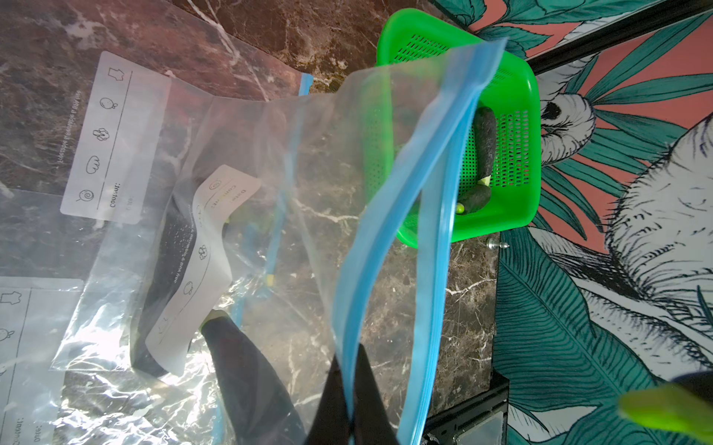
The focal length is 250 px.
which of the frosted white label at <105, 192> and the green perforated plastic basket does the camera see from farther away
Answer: the green perforated plastic basket
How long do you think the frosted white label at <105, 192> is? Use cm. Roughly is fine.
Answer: about 14 centimeters
